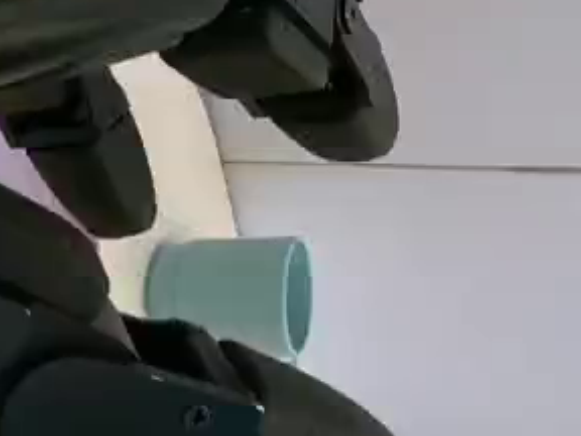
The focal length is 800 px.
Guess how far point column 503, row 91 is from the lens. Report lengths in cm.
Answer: Its depth is about 52.4cm.
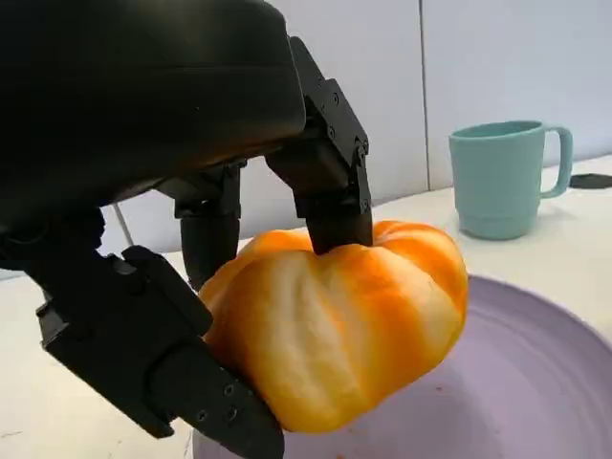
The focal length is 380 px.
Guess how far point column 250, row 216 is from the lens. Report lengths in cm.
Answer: Its depth is about 46.2cm.
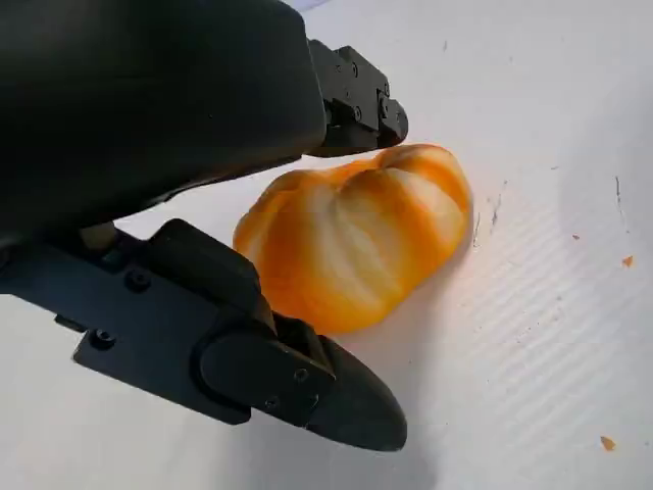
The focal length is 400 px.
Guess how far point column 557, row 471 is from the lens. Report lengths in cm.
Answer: Its depth is about 11.4cm.
